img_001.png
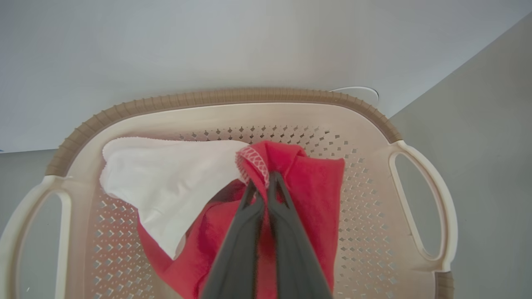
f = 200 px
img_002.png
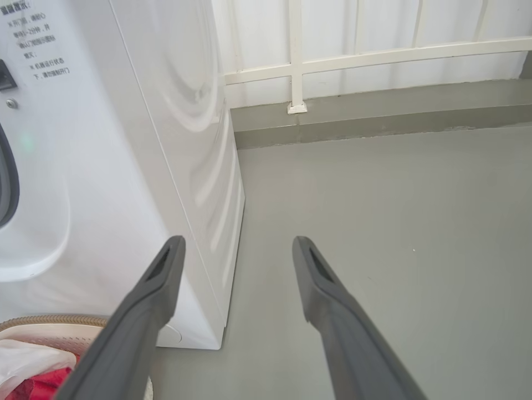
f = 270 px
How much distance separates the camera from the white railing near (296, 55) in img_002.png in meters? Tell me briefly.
The white railing near (296, 55) in img_002.png sits about 1.140 m away.
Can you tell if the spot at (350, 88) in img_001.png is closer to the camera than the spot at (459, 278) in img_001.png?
Yes.
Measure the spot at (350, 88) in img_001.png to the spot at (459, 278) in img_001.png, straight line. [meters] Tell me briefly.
roughly 0.422 m
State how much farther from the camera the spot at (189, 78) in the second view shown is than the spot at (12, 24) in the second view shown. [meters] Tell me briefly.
It's 0.233 m deeper.
